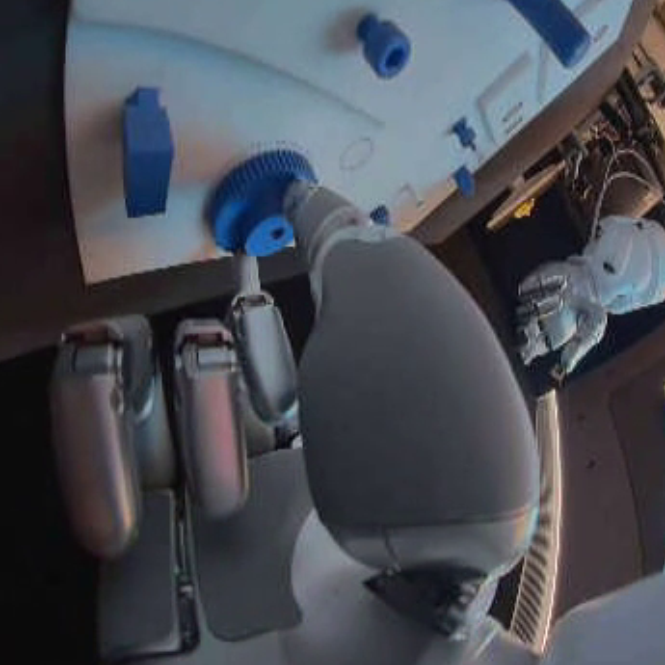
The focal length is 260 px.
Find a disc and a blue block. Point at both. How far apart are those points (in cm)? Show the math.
Disc: at (261, 201), depth ≈ 12.3 cm
Blue block: at (147, 151), depth ≈ 5.2 cm
Difference across the image ≈ 1.7 cm
Depth difference = 12.3 - 5.2 = 7.1 cm
Distance = sqrt(difference across the image^2 + depth difference^2) = sqrt(1.7^2 + 7.1^2) = 7.3 cm
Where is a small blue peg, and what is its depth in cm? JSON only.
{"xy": [384, 43], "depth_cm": 5.9}
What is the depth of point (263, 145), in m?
0.105
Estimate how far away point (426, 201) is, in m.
0.302
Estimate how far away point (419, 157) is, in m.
0.189
